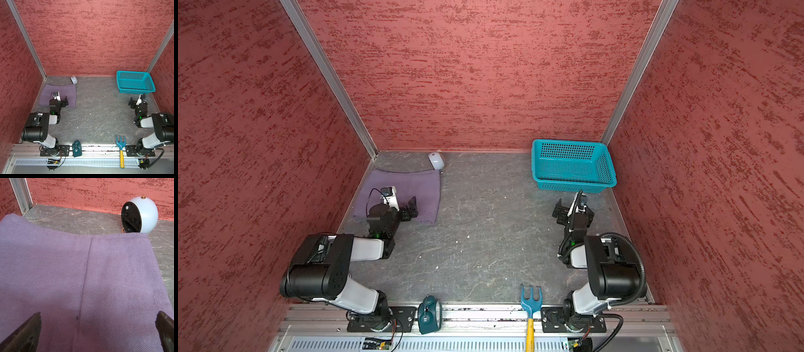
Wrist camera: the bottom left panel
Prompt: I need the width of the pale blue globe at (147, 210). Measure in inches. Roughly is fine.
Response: About 3 in, judging by the image.

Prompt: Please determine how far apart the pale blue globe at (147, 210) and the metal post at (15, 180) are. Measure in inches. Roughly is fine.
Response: roughly 16 in

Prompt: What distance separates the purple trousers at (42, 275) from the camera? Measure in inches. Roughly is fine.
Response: The depth is 8 in.

